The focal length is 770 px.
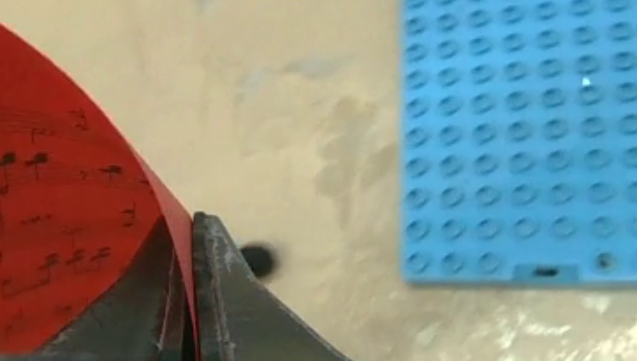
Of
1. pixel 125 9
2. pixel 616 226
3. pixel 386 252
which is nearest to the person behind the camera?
pixel 616 226

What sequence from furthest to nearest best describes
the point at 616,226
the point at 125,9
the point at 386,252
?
the point at 125,9 > the point at 386,252 > the point at 616,226

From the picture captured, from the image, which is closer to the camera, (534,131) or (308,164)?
(534,131)

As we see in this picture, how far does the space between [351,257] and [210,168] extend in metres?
0.100

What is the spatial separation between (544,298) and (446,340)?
0.049 meters

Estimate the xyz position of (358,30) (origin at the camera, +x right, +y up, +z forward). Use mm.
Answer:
(21, 87, 449)

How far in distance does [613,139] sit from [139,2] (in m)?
0.302

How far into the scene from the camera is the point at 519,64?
39.3cm

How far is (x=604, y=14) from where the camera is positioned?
0.392m

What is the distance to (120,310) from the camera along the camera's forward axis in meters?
0.091

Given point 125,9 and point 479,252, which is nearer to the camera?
point 479,252

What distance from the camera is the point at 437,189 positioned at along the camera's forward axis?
385 millimetres

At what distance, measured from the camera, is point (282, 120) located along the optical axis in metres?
0.442

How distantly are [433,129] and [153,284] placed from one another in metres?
0.308

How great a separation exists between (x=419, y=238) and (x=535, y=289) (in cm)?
5.7

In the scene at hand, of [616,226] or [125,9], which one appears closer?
[616,226]

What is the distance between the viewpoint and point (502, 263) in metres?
0.367

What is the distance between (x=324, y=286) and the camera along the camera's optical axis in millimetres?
403

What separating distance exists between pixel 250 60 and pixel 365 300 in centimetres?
16.1

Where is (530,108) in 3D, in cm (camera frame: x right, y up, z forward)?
(10.0, 3.5, 38.6)

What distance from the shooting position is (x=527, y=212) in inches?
14.61

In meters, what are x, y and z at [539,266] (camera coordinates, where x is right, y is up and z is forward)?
(0.096, -0.038, 0.363)

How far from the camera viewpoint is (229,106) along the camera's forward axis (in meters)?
0.454
